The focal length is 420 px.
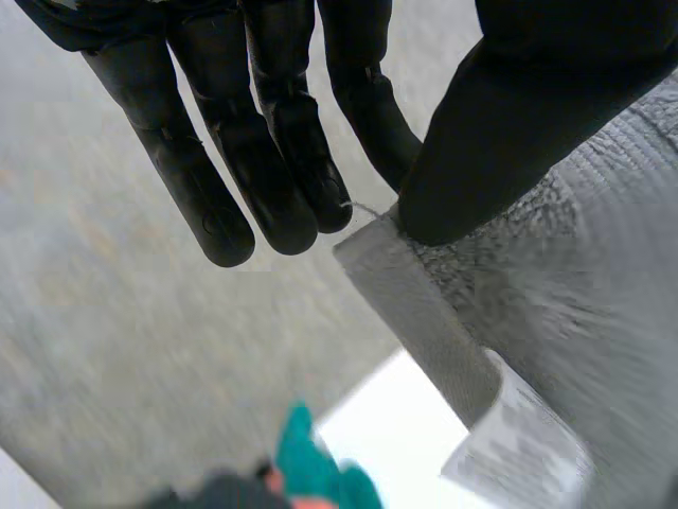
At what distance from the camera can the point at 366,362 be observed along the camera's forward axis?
702 millimetres

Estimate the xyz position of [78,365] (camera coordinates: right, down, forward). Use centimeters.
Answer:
(-37.1, 15.2, 58.5)

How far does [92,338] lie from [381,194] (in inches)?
19.50

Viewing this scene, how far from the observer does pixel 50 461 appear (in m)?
0.576

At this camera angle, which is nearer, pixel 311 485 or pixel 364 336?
pixel 311 485

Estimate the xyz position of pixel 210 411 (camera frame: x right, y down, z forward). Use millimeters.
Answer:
(-199, 235, 634)

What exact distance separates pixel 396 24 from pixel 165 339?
0.646 metres

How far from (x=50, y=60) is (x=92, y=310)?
0.354 m

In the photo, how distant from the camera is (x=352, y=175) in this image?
2.285ft

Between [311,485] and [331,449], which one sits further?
[331,449]

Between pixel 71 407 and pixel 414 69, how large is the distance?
76.0 centimetres

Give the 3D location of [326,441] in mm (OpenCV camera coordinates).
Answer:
(-20, 271, 611)

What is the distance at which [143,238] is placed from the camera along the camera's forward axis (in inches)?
23.96

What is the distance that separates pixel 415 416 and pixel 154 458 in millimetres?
395

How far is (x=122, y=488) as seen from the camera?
601mm

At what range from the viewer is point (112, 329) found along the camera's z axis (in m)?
0.597

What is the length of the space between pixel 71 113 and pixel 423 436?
63.7 centimetres

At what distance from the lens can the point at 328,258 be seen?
2.247ft

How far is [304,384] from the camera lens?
0.673 metres

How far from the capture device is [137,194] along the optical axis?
607 mm

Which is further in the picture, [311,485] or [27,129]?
[27,129]
